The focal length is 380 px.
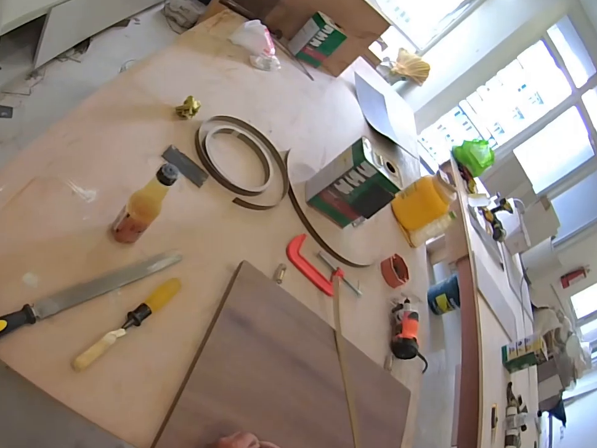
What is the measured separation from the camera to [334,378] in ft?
2.59

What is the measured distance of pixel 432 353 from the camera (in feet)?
9.59

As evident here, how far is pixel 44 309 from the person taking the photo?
18.24 inches

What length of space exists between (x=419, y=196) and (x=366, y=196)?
0.46m

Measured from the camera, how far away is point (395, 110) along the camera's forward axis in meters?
2.19

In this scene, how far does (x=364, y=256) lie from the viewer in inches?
44.27

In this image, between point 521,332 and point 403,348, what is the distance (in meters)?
1.67

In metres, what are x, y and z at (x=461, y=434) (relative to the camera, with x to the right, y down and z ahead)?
(0.799, 0.880, 1.400)

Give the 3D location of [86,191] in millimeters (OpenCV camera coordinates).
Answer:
(-386, -65, 620)

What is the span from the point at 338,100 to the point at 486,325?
1.24m

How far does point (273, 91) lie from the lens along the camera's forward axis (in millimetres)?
1275

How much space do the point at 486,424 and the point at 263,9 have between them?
1997mm

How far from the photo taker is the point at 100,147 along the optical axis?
0.69m

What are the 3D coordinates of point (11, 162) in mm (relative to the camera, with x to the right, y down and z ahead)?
(-510, -126, 541)

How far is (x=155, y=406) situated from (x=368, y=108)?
1.72 meters

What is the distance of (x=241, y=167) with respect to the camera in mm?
932

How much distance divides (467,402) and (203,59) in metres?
1.73

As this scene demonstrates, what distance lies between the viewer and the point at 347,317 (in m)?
0.96
